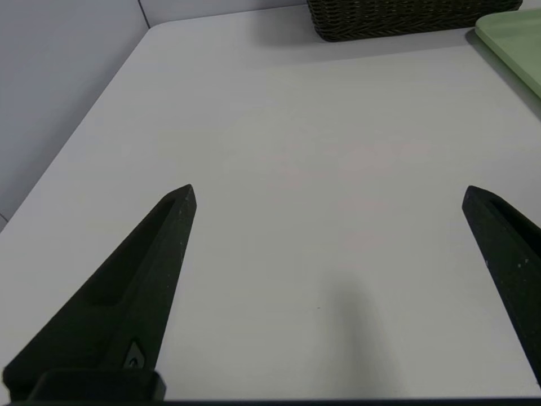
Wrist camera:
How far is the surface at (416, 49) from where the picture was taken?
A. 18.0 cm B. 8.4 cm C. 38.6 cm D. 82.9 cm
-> C. 38.6 cm
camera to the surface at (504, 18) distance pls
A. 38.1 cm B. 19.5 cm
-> A. 38.1 cm
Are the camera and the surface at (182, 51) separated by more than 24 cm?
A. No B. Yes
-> B. Yes
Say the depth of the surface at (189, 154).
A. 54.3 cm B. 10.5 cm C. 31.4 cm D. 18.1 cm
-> C. 31.4 cm
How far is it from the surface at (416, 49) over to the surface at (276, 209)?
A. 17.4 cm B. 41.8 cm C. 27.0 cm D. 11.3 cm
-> C. 27.0 cm
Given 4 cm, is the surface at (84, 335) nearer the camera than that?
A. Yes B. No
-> B. No
